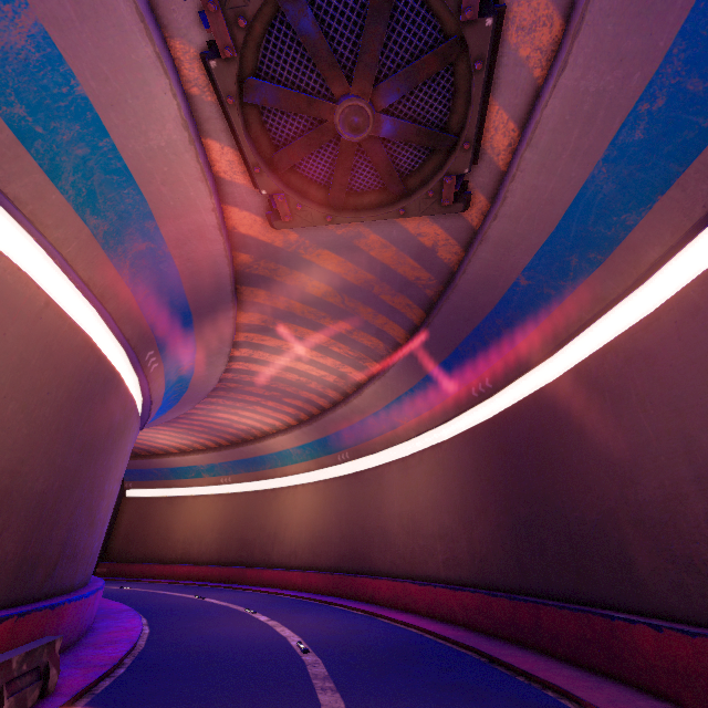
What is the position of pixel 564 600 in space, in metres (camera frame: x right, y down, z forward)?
(6.20, 7.25, 10.42)

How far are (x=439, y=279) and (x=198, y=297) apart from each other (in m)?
8.91

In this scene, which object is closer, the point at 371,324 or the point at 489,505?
the point at 489,505

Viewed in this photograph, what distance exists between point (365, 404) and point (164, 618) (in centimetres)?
1403

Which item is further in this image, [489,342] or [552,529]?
[489,342]

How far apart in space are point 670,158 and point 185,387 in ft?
67.4

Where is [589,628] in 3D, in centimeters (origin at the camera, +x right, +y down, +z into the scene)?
(593, 693, 893)

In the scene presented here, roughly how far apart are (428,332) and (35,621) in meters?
14.5

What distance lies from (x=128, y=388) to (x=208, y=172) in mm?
8249

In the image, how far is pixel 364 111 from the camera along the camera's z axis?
7.68m

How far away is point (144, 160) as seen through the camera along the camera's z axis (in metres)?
8.33

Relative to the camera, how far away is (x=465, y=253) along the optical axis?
1208 cm

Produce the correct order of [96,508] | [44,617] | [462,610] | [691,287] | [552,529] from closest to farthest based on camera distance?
1. [691,287]
2. [44,617]
3. [552,529]
4. [96,508]
5. [462,610]

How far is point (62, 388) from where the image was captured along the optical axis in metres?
8.95

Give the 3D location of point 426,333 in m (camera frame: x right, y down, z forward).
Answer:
(3.16, -0.89, 15.45)

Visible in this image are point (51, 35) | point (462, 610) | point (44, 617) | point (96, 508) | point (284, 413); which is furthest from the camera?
point (284, 413)

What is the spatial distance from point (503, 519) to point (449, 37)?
48.1 feet

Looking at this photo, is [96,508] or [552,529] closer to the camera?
[552,529]

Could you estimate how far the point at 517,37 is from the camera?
23.7 ft

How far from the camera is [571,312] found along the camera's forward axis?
34.6ft

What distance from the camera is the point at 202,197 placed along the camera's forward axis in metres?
9.62

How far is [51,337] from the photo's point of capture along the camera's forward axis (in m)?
8.45

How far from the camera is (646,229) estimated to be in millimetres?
8047
